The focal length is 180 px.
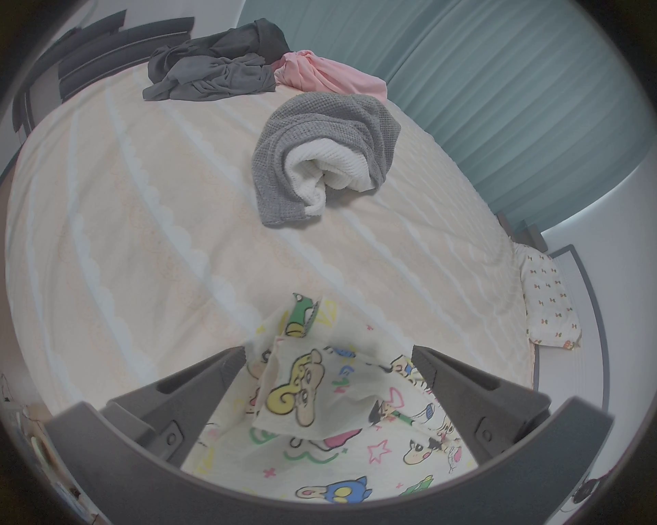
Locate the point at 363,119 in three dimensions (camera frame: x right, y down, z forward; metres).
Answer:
(0.035, -0.139, 0.143)

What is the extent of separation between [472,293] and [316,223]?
0.323 m

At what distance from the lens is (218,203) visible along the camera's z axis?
14.1 cm

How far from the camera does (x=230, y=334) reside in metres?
0.109

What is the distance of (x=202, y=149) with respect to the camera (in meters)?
0.150

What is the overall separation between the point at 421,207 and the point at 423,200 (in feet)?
0.125

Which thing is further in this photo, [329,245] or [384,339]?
[329,245]

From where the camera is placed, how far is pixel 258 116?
21.2 centimetres

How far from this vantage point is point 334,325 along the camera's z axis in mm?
131

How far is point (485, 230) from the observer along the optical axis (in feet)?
1.743

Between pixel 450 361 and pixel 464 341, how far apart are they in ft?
0.766

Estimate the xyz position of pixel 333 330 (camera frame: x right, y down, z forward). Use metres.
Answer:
(0.005, 0.052, 0.129)

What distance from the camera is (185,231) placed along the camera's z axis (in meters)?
0.119

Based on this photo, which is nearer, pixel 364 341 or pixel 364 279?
pixel 364 341

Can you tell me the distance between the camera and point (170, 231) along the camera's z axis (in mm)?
113

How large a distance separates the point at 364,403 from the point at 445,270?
9.70 inches

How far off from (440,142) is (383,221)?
1311 millimetres

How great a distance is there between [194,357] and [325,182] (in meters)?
0.183

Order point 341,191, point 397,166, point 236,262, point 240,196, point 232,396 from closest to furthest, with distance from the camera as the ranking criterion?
point 232,396
point 236,262
point 240,196
point 341,191
point 397,166

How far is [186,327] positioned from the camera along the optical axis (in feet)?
0.317

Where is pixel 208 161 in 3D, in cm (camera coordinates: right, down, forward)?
(-12.6, -10.6, 14.9)

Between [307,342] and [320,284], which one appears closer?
[307,342]

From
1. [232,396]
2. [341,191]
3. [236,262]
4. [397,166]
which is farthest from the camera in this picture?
[397,166]
